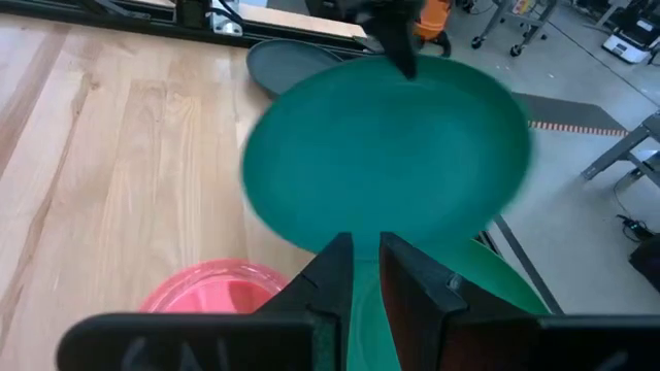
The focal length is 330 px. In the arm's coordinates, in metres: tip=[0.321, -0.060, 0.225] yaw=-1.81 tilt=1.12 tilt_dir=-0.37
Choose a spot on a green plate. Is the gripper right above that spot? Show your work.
Green plate: pixel (384, 153)
Where the gripper would land: below the image
Gap right in the image ≈ 0.069 m
Gap up in the image ≈ 0.186 m
Image right, in the arm's axes = (cos(yaw), sin(yaw)) = (cos(-1.81), sin(-1.81)) = (-0.237, -0.972)
Image up, in the arm's axes = (-sin(yaw), cos(yaw)) = (0.972, -0.237)
Move = gap right · image right + gap up · image up = 0.069 · (-0.237, -0.972) + 0.186 · (0.972, -0.237) = (0.164, -0.111) m
New position = tip + move = (0.321, -0.060) + (0.164, -0.111) = (0.485, -0.171) m
Distance to move = √(0.164² + (-0.111)²) = 0.198 m
Lined up (within 0.02 m)? 0.198 ≥ 0.02, so no
